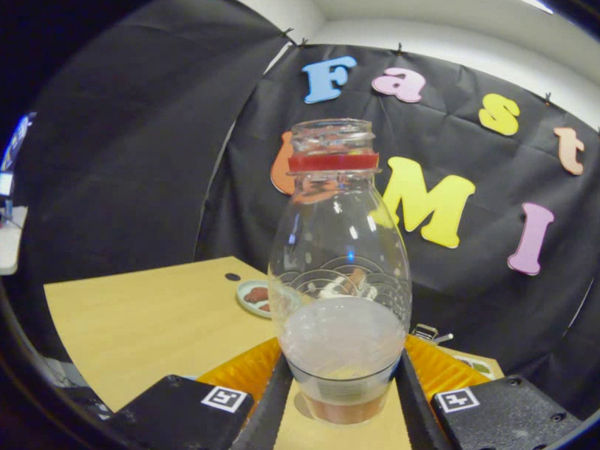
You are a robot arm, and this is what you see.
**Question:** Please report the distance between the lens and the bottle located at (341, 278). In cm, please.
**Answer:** 8.1 centimetres.

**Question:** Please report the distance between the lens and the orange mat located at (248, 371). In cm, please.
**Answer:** 9.3 centimetres.

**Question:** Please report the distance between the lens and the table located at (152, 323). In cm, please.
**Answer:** 43.2 centimetres.

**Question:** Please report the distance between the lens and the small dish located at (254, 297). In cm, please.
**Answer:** 65.8 centimetres.

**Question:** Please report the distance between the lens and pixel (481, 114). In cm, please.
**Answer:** 69.9 centimetres.

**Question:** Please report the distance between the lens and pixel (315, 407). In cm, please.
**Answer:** 10.5 centimetres.

